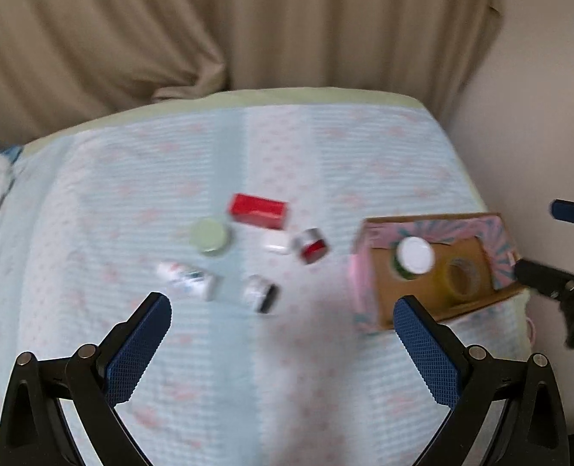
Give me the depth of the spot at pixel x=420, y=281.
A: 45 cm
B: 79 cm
A
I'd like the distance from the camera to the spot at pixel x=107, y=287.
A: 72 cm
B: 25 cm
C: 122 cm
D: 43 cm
D
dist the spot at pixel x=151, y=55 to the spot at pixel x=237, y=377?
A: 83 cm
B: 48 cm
A
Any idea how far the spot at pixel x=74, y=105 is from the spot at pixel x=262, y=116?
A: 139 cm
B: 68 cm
B
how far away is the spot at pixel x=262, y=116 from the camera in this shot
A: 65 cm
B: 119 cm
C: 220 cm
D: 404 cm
A
